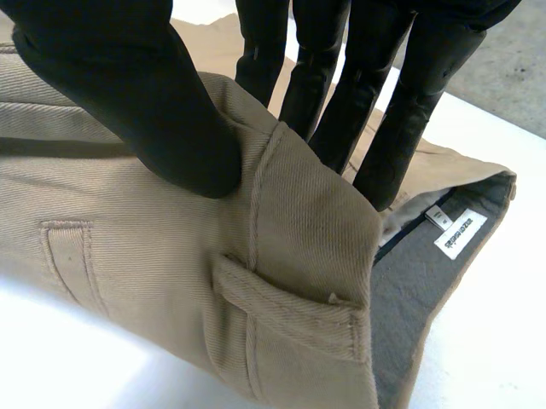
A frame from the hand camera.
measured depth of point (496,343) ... 187 mm
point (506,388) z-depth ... 166 mm
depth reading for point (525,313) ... 212 mm
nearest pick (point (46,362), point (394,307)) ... point (46,362)
